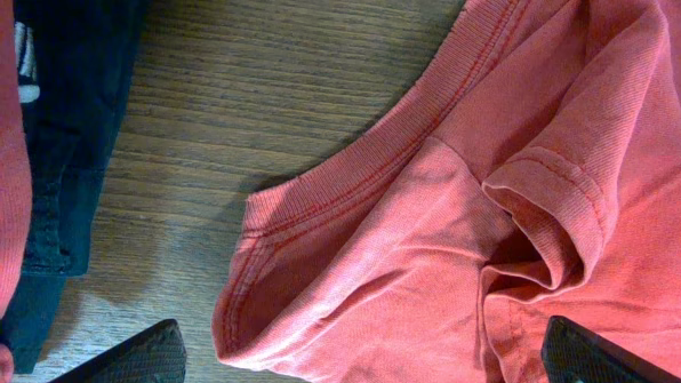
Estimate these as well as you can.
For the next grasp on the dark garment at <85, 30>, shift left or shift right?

left

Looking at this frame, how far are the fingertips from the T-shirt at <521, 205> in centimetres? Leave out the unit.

7.7

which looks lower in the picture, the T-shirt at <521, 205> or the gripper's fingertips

the gripper's fingertips

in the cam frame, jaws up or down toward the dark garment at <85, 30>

up

